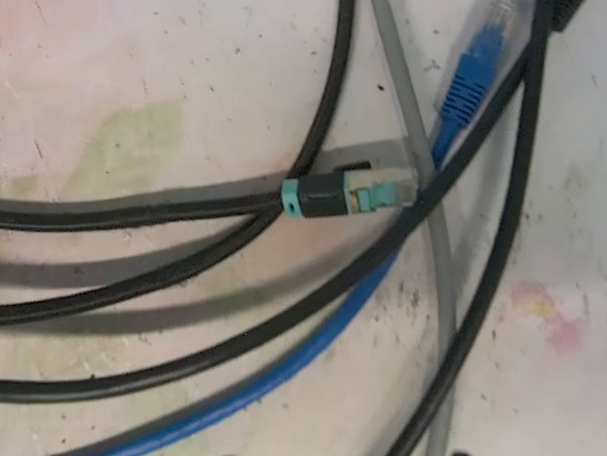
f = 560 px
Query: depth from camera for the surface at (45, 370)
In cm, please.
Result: ~20.6 cm
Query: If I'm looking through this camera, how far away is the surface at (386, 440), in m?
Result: ~0.197 m
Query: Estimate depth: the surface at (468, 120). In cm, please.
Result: ~19.2 cm
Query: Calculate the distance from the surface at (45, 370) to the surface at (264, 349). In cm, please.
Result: ~7.6 cm
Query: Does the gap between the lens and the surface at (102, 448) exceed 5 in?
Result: yes
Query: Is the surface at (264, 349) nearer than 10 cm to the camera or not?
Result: no
